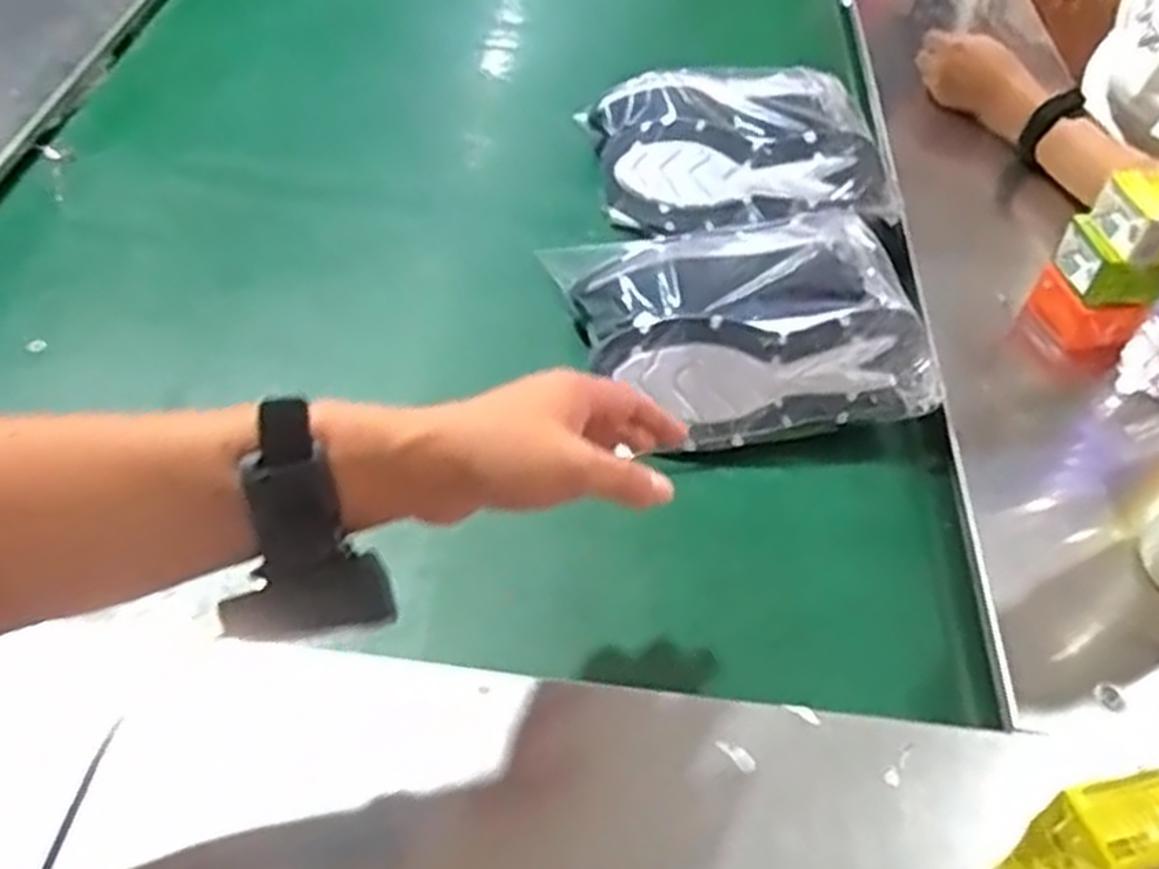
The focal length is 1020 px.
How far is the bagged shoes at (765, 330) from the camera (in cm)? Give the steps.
Opposite edges: (588, 366), (921, 317)
Physical size ~ 26.4 cm
Apparent size = sqrt((921 - 588)**2 + (366 - 317)**2) = 337 px
Depth = focal length * physical size / apparent size = 1020 * 26.4 / 337 = 79.9 cm
